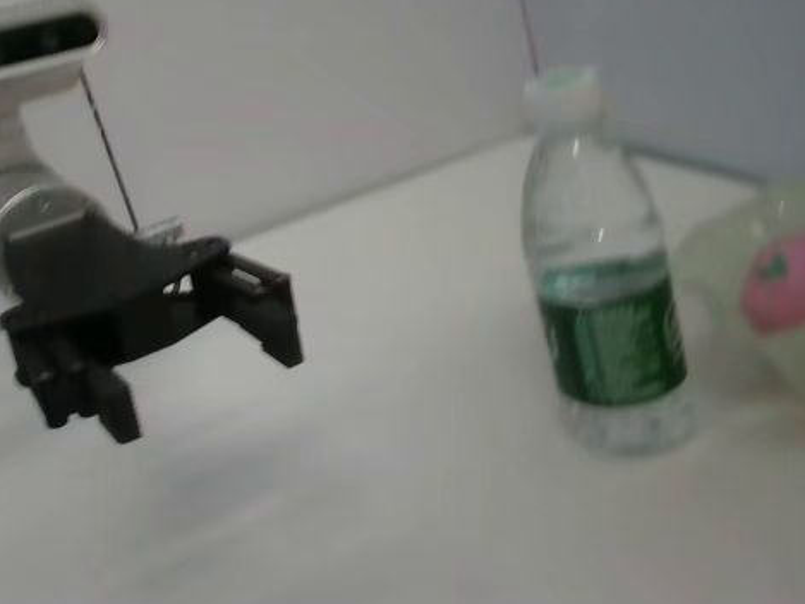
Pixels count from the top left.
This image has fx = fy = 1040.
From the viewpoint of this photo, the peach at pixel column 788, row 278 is 19 inches away.
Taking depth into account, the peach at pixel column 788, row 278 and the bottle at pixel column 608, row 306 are 4 inches apart.
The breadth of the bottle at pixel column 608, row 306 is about 2 inches.
